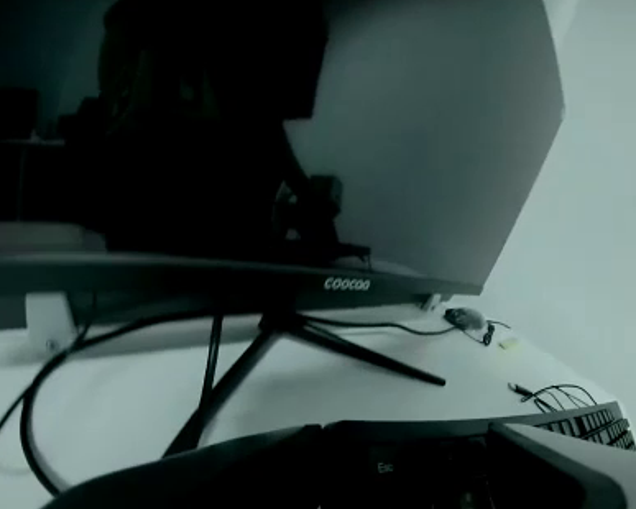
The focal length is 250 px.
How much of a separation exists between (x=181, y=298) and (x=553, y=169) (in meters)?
0.968

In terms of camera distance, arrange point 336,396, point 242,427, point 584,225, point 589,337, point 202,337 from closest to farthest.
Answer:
point 242,427
point 336,396
point 202,337
point 589,337
point 584,225

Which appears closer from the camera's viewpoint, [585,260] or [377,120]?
[377,120]

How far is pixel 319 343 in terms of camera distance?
0.909 ft

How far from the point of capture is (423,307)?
1.625 ft

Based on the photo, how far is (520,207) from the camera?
1.034 feet

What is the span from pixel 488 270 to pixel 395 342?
20.2 cm

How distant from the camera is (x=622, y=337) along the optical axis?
1.083 ft

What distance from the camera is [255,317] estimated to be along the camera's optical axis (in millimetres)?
295

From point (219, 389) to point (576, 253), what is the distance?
88.7 centimetres

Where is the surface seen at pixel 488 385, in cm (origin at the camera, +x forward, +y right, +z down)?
(27.7, 24.7, 19.5)

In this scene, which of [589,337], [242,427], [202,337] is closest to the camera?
[242,427]

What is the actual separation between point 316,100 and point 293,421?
0.215 metres

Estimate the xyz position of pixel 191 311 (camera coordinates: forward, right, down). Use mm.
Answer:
(228, -118, 47)

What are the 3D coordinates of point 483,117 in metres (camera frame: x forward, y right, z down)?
(0.185, 0.138, -0.134)

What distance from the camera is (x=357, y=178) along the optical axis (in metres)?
0.154

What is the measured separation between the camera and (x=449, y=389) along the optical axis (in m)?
0.251

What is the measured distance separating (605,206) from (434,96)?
0.790 m

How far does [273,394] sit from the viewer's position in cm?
19.9

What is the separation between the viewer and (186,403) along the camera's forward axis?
6.78 inches

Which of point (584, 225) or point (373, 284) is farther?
point (584, 225)

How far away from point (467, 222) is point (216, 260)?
9.68 inches

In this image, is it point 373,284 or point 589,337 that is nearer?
point 373,284
